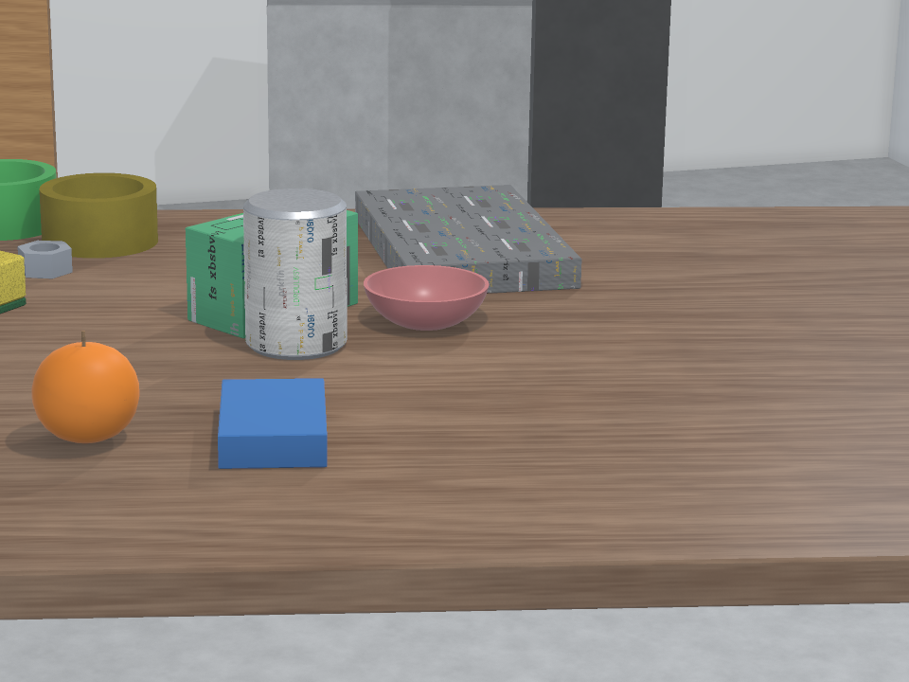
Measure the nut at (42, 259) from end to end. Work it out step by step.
True size ~ 3.8 cm
Edge pixels: (24, 259), (71, 259)
Size in the image = 71 - 24 = 47 px
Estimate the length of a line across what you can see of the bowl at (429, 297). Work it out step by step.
True size ~ 8.6 cm
Edge pixels: (368, 297), (484, 297)
Size in the image = 484 - 368 = 116 px
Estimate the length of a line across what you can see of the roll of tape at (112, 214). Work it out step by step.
True size ~ 9.5 cm
Edge pixels: (41, 218), (157, 212)
Size in the image = sqrt((157 - 41)**2 + (218 - 212)**2) = 116 px
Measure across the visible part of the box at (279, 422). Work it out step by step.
True size ~ 6.7 cm
Edge pixels: (218, 424), (325, 422)
Size in the image = sqrt((325 - 218)**2 + (424 - 422)**2) = 107 px
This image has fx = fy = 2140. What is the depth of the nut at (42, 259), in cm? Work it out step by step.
Distance = focal length * true size / size in the image = 2140 * 3.8 / 47 = 173.0 cm
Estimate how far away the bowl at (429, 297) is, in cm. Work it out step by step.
Distance = focal length * true size / size in the image = 2140 * 8.6 / 116 = 158.7 cm
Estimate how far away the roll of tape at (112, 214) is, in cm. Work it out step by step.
Distance = focal length * true size / size in the image = 2140 * 9.5 / 116 = 175.3 cm
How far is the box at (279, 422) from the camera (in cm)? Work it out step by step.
Distance = focal length * true size / size in the image = 2140 * 6.7 / 107 = 134.0 cm
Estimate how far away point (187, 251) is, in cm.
160.3
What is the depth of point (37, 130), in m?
4.363
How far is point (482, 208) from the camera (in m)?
1.842
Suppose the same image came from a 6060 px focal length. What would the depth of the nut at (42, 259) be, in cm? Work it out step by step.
Distance = focal length * true size / size in the image = 6060 * 3.8 / 47 = 490.0 cm
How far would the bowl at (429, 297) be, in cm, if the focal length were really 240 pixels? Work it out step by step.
Distance = focal length * true size / size in the image = 240 * 8.6 / 116 = 17.8 cm
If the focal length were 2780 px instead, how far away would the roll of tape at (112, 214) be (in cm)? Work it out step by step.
Distance = focal length * true size / size in the image = 2780 * 9.5 / 116 = 227.7 cm
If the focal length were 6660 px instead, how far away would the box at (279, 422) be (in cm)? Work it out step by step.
Distance = focal length * true size / size in the image = 6660 * 6.7 / 107 = 417.0 cm
